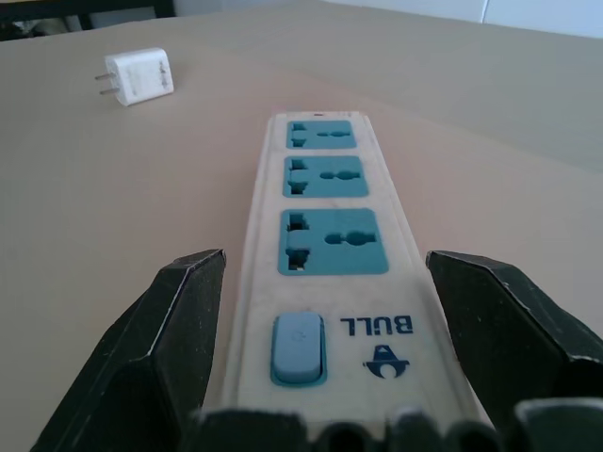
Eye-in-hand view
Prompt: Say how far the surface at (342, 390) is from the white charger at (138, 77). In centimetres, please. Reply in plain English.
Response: The straight-line distance between the surface at (342, 390) and the white charger at (138, 77) is 32.0 centimetres.

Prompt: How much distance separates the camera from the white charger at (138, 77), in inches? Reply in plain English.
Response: The distance from the camera to the white charger at (138, 77) is 12.4 inches.

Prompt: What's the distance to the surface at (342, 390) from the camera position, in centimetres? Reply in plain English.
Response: The surface at (342, 390) appears at a camera distance of 7.9 centimetres.

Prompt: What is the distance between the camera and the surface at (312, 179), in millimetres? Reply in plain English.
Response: The range from the camera to the surface at (312, 179) is 143 millimetres.

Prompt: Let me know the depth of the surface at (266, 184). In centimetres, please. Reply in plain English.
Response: From where the picture was taken, the surface at (266, 184) is about 14.3 centimetres away.

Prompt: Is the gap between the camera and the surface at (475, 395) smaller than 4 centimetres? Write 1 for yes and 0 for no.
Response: 0

